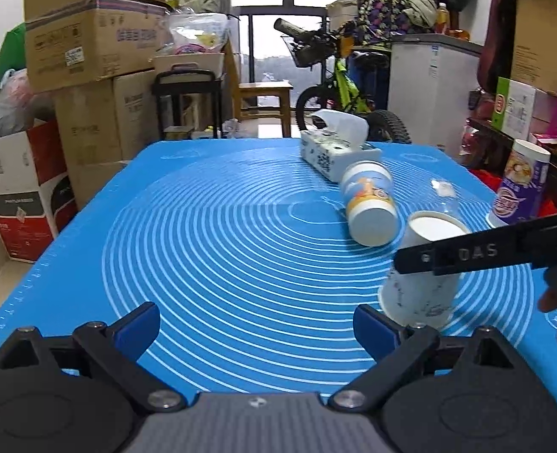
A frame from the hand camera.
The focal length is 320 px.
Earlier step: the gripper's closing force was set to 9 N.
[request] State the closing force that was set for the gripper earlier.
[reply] The closing force was set to 9 N.
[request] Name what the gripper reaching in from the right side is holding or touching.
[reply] A white cylindrical object
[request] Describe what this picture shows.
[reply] A blue surface with curved white lines holds a few containers and a tissue box, with a black gripper reaching in from the right, open gripper fingers in the foreground, and cardboard boxes and a bicycle behind.
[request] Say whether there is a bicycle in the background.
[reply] Yes, there is a bicycle in the background.
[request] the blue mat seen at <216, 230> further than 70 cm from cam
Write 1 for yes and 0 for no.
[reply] 0
